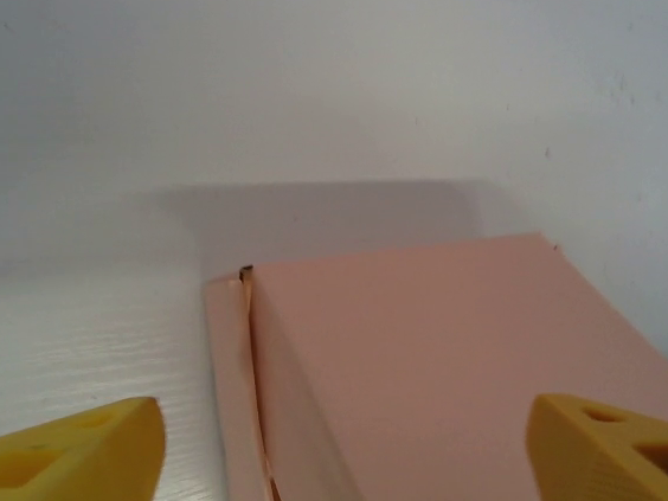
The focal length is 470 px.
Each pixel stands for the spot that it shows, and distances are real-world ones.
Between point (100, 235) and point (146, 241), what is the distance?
1.5 cm

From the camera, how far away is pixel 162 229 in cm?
16.5

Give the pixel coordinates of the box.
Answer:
(435,367)

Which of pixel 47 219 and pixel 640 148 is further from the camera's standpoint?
pixel 640 148

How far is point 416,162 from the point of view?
22.3 cm

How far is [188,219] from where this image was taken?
17.0 cm

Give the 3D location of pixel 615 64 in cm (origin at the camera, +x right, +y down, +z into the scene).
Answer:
(19.1, -12.6, 31.0)

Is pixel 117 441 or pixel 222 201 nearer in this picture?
pixel 117 441

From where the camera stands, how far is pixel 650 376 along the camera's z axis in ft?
0.53

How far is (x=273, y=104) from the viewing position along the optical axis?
18.6 centimetres

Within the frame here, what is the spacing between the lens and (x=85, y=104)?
0.15 m

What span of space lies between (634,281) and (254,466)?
28.6 centimetres

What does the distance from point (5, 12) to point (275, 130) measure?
3.68 inches

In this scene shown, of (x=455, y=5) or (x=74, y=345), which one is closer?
(x=74, y=345)

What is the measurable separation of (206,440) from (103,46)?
14.3 centimetres

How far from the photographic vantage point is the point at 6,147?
142mm

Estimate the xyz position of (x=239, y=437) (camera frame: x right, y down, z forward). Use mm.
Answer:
(-34, 67, 166)

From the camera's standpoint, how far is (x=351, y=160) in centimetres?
20.4
